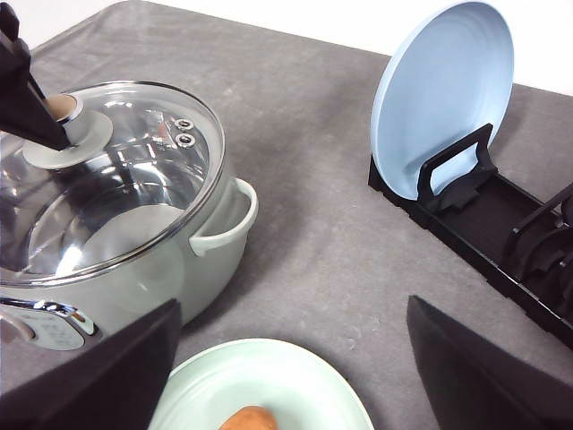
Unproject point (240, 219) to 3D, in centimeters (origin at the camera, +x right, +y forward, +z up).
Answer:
(-4.8, 36.1, -0.5)

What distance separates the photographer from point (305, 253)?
0.443m

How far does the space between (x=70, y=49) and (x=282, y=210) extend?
0.590 m

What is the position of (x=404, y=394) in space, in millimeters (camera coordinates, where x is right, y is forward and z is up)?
(93, 346, -154)

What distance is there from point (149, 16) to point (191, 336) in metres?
0.727

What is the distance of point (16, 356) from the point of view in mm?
388

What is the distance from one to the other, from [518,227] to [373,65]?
41.6 centimetres

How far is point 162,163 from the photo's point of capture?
1.469 feet

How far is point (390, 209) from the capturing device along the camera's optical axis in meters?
0.476

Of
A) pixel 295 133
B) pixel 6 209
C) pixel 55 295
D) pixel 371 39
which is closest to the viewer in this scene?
pixel 55 295

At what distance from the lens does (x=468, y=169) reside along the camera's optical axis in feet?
1.565

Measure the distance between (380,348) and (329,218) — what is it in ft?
0.524

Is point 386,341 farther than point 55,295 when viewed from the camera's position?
Yes

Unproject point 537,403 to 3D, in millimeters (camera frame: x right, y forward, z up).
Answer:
(43, 71, -33)

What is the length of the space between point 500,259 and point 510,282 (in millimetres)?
23

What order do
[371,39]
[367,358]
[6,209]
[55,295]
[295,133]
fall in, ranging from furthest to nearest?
[371,39] → [295,133] → [6,209] → [367,358] → [55,295]

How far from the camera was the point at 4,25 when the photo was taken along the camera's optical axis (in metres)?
0.254

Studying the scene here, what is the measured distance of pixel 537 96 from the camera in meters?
0.595

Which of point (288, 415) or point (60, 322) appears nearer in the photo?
point (60, 322)

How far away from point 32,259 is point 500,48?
0.523 metres

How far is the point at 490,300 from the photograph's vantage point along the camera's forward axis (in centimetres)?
39.5

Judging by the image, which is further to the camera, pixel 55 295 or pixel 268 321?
pixel 268 321

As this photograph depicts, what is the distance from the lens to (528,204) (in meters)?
0.449
